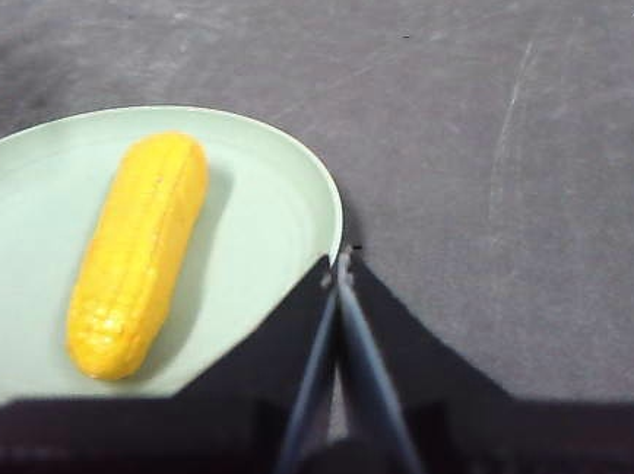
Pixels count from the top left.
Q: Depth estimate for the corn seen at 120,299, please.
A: 9.5in.
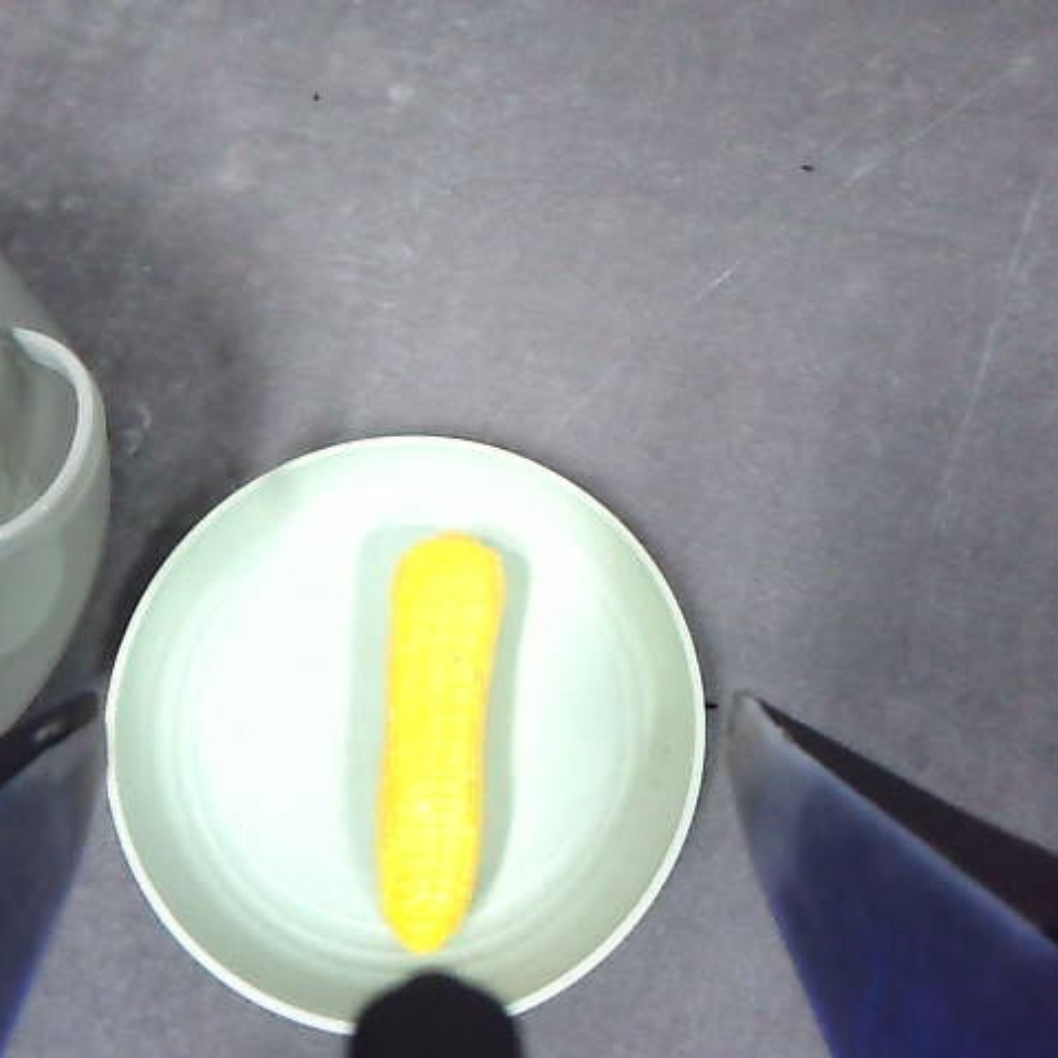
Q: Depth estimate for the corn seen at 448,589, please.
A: 13.2in.
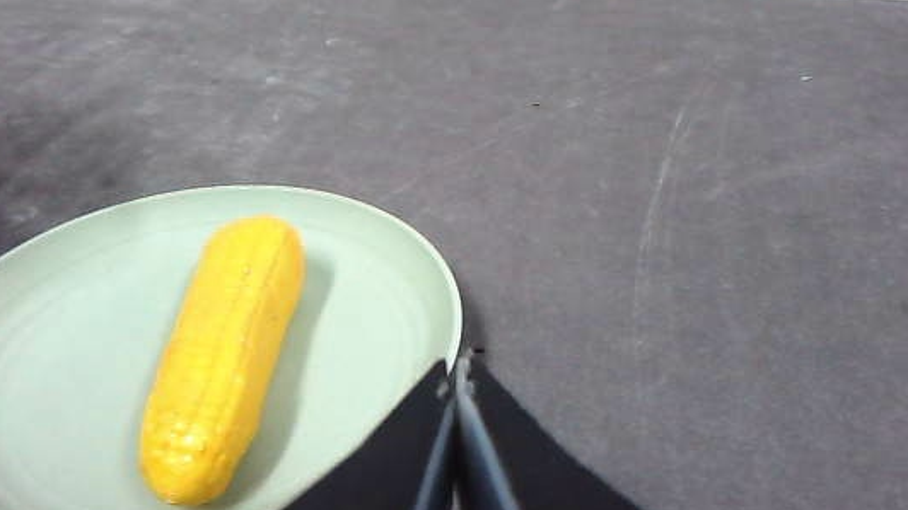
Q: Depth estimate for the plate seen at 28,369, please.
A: 11.7in.
